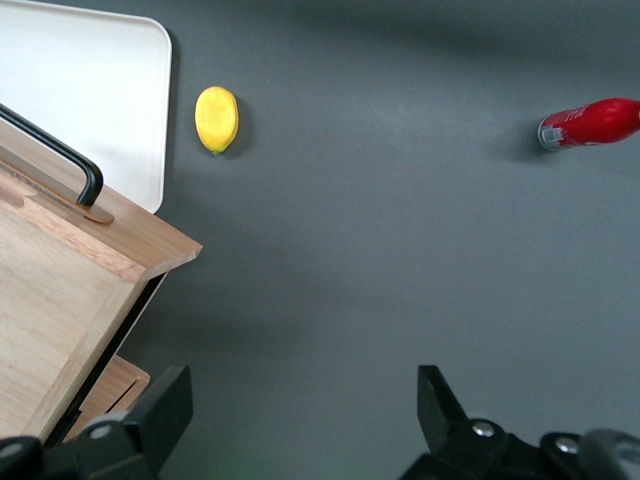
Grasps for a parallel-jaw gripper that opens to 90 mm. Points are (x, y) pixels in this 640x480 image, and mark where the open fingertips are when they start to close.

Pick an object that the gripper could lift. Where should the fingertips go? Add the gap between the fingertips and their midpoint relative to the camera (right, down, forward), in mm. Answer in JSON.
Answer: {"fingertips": [[193, 121], [247, 123]], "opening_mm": 74, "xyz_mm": [-143, -163, 531]}

